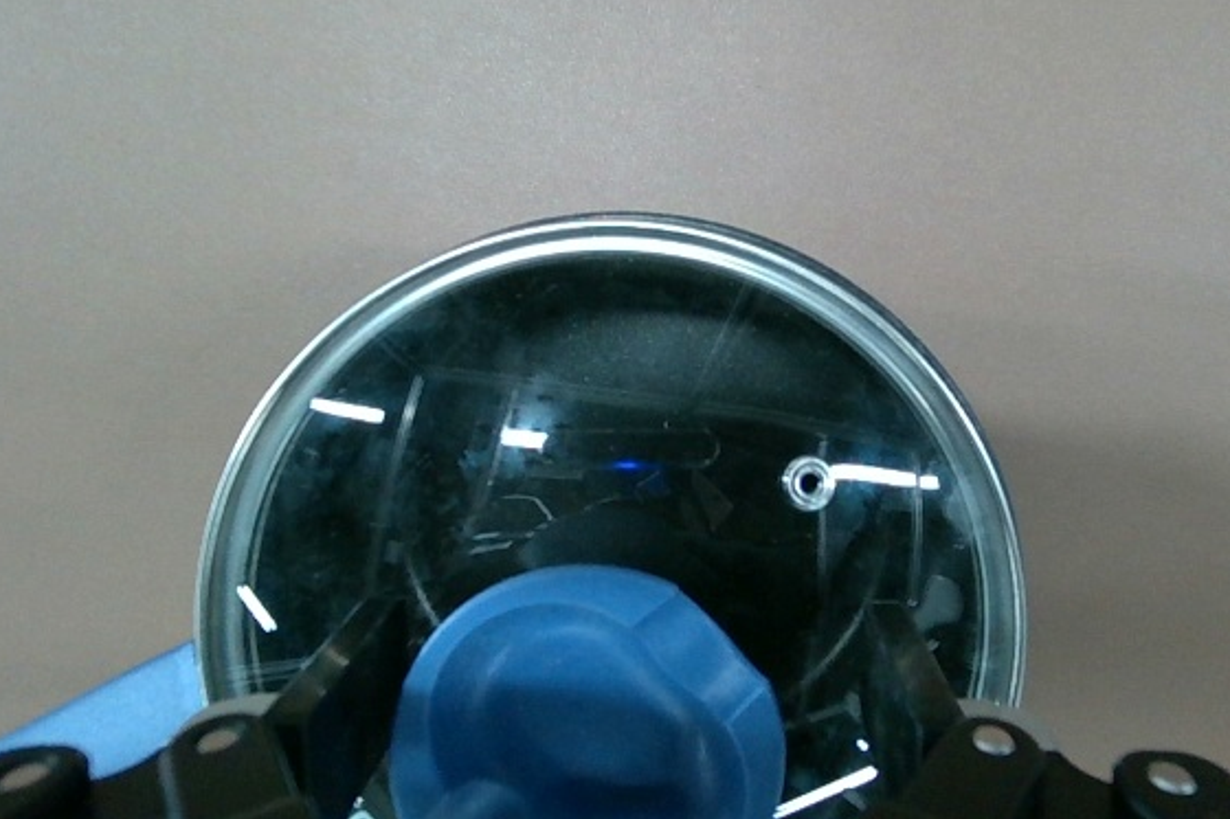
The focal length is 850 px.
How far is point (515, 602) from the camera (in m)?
0.133
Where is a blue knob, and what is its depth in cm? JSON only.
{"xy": [578, 694], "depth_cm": 13.3}
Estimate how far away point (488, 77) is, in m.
0.255
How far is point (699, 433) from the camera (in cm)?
19.1
